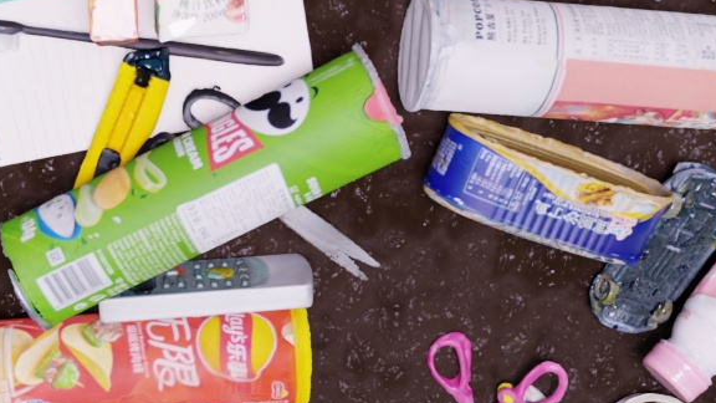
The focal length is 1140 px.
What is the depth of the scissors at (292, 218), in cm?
72.0
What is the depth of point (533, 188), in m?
0.68
